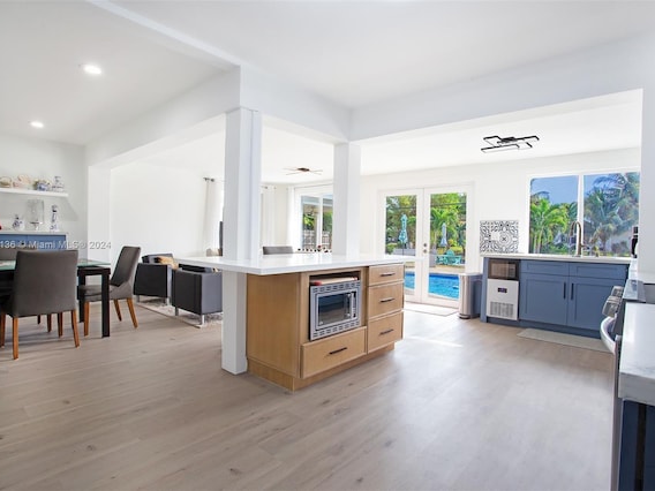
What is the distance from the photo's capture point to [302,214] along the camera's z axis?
29.2ft

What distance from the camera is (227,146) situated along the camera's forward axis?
2.95 meters

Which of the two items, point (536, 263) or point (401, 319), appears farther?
point (536, 263)

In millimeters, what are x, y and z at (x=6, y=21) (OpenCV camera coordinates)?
(-2097, -1464, 2431)

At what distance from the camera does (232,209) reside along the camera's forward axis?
290cm

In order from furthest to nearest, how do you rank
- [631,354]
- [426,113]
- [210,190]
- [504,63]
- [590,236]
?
[210,190]
[590,236]
[426,113]
[504,63]
[631,354]

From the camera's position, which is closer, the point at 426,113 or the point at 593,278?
the point at 426,113

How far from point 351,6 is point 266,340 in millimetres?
2249

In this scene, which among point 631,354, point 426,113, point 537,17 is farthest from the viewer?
point 426,113

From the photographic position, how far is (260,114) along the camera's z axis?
2964 millimetres

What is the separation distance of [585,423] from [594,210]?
398 centimetres

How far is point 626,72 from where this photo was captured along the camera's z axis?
237 cm

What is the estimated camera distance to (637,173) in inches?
190

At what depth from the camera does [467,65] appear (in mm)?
2774

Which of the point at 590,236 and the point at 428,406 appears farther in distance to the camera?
the point at 590,236

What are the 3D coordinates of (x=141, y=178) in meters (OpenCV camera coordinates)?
(-3.28, -1.19, 6.53)

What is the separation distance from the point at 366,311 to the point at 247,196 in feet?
4.46

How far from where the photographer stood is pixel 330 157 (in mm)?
5797

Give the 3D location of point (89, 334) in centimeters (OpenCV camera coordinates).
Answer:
(-250, 94, 390)

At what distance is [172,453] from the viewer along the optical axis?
181 centimetres

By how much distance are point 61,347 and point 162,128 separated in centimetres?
229

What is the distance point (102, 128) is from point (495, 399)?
17.2 feet

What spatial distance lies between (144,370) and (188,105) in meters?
2.32
